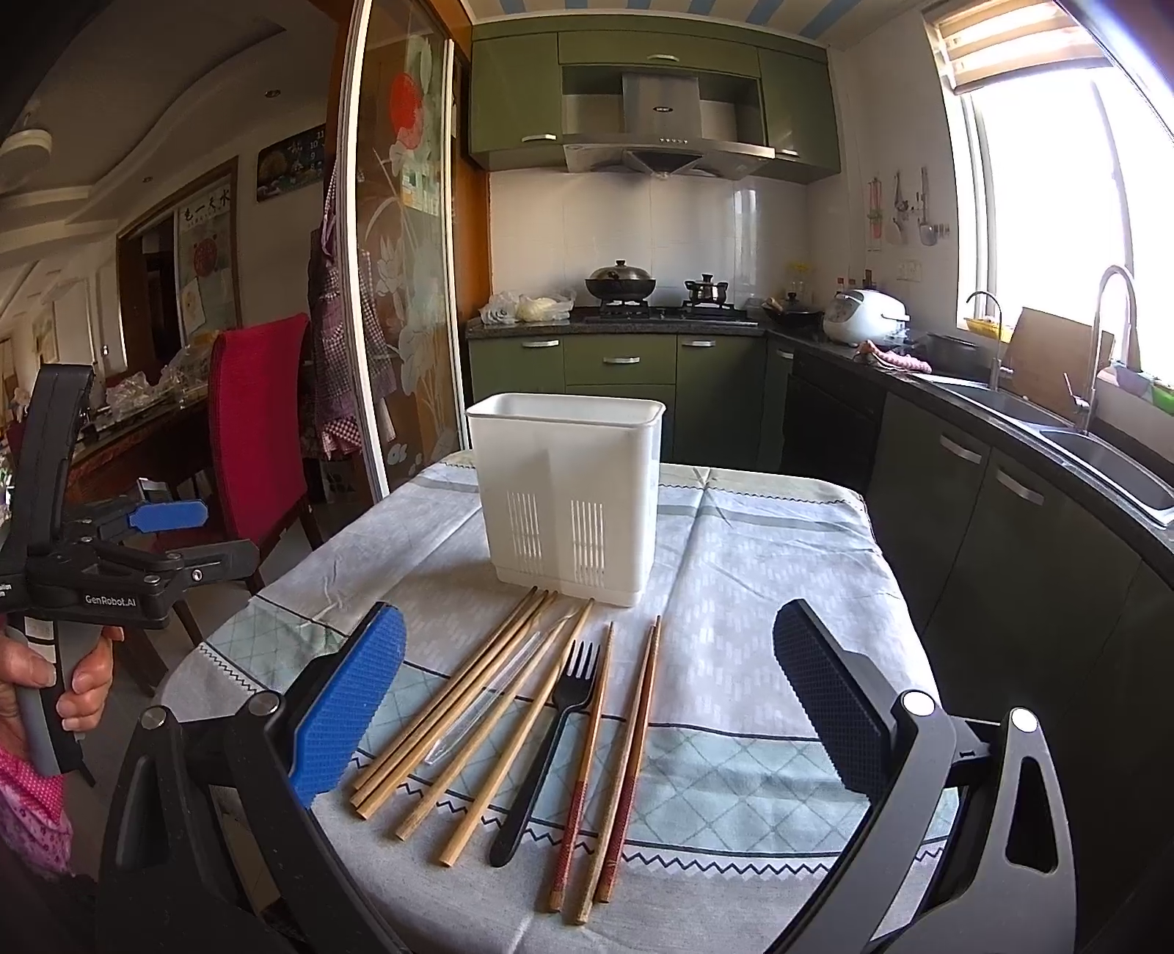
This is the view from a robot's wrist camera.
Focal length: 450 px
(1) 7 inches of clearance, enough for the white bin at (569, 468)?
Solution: Yep.
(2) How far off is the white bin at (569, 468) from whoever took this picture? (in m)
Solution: 0.319 metres.
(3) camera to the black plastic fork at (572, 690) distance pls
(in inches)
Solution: 11.1 inches.
